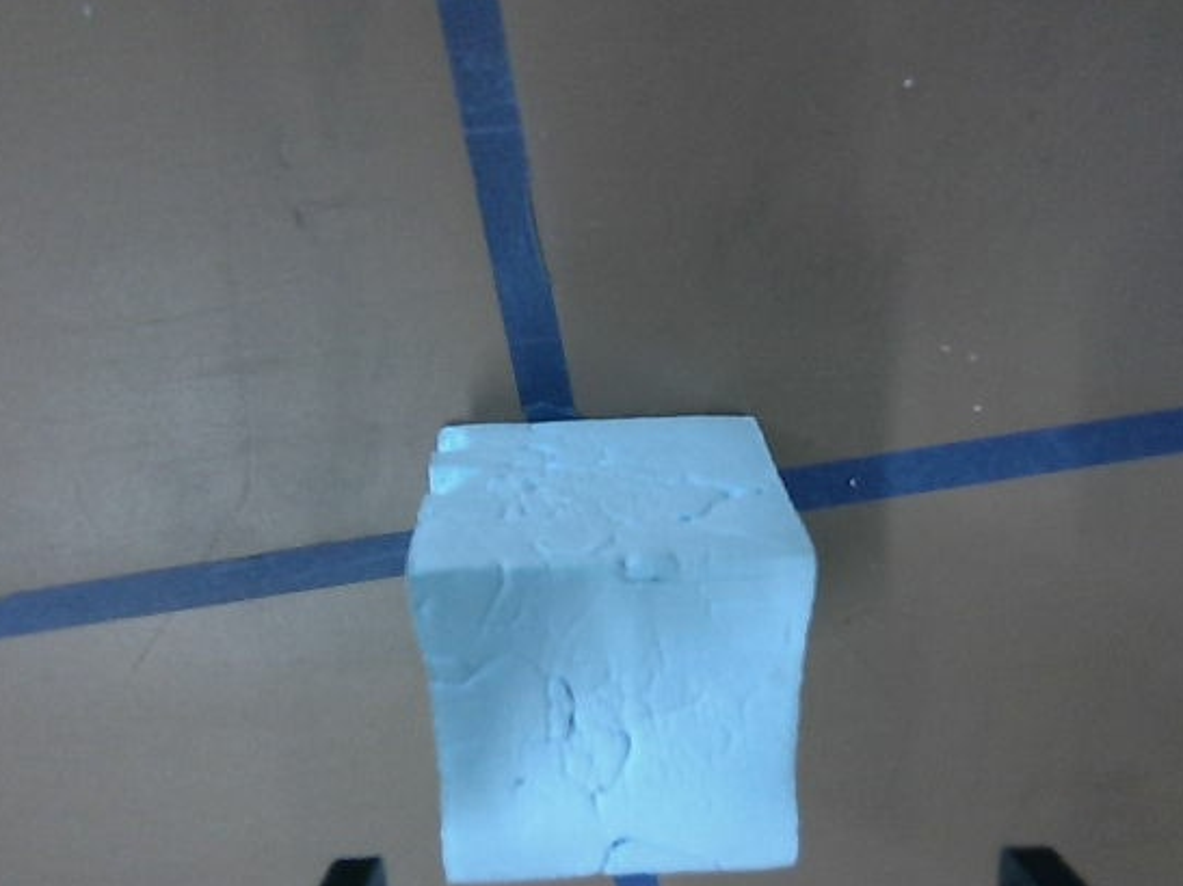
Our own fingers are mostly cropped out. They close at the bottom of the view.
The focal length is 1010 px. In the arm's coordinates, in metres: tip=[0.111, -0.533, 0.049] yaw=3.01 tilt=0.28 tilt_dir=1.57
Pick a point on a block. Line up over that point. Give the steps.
Block: pixel (610, 571)
Going straight down, the gripper lands at: (683, 856)
Gap right in the image ≈ -0.011 m
Gap up in the image ≈ 0.053 m
Image right, in the arm's axes = (cos(yaw), sin(yaw)) = (cos(3.01), sin(3.01)) = (-0.991, 0.131)
Image up, in the arm's axes = (-sin(yaw), cos(yaw)) = (-0.131, -0.991)
Move = gap right × image right + gap up × image up = -0.011 × (-0.991, 0.131) + 0.053 × (-0.131, -0.991) = (0.004, -0.054) m
New position = tip + move = (0.111, -0.533) + (0.004, -0.054) = (0.115, -0.587) m
Length of the move = √(0.004² + (-0.054)²) = 0.054 m
Lined up already (within 0.02 m)? 0.054 ≥ 0.02, so no
